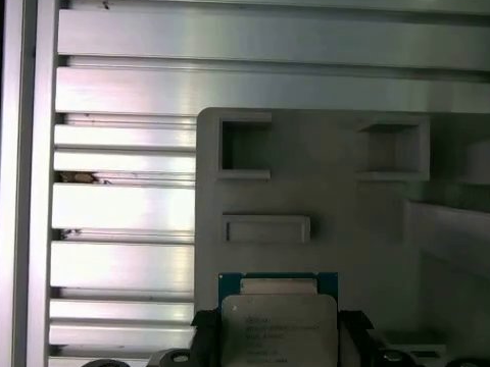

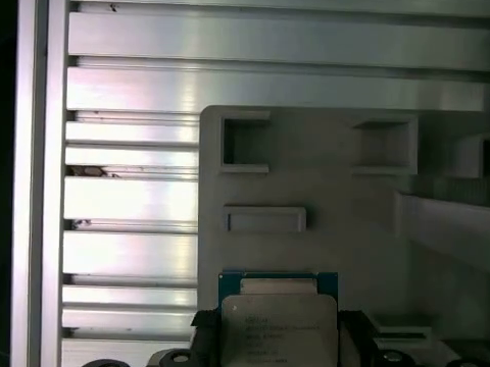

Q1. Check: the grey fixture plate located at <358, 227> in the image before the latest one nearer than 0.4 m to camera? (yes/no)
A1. yes

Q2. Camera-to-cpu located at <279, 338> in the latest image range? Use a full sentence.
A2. In camera coordinates, the cpu located at <279, 338> in the latest image has a depth of 0.145 m.

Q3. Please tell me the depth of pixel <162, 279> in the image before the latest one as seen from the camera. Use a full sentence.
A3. Relative to the camera, pixel <162, 279> in the image before the latest one sits at a depth of 0.279 m.

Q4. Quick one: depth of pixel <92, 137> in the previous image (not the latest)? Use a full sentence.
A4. Seen from the camera, pixel <92, 137> in the previous image (not the latest) lies at a depth of 0.278 m.

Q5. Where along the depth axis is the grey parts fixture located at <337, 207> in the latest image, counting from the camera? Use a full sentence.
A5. The camera sees the grey parts fixture located at <337, 207> in the latest image at a depth of 0.288 m.

